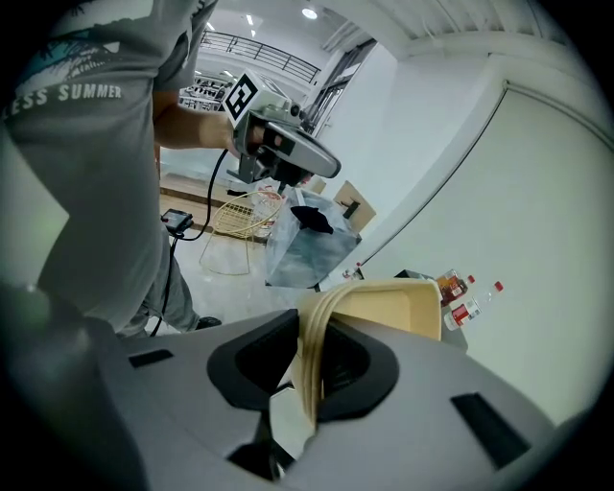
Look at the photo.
Which one is deeper in the image, the spot at (228, 135) or the spot at (212, 236)? The spot at (212, 236).
Compute the depth of the spot at (329, 128) in camera coordinates. Roughly is fine. 2.0 m.
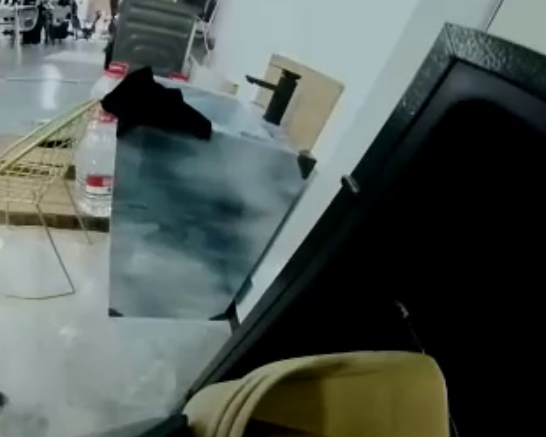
Compute the depth of the spot at (101, 326) in camera coordinates. Roughly is fine. 0.8 m.
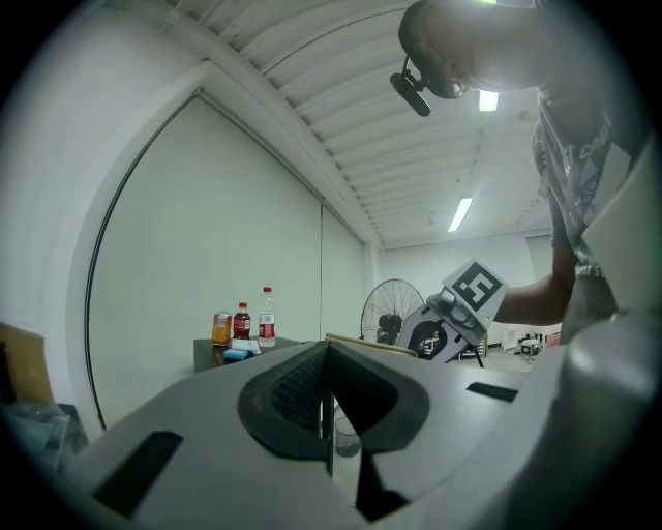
Compute the depth of the spot at (402, 195) in camera coordinates. Roughly is fine. 2.3 m.
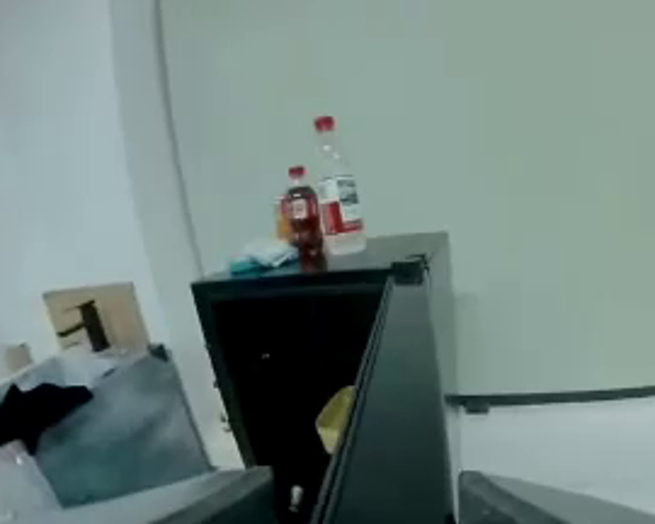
Compute the depth of the spot at (37, 268) in camera coordinates. Roughly is fine. 1.3 m.
